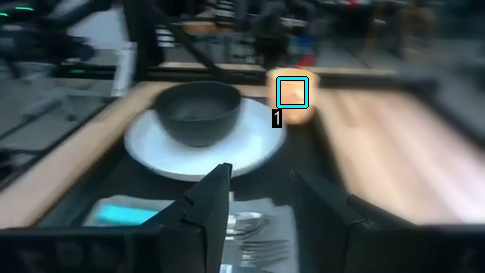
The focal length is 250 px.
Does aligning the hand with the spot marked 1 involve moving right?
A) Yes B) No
A
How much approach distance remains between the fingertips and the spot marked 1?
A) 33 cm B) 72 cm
A
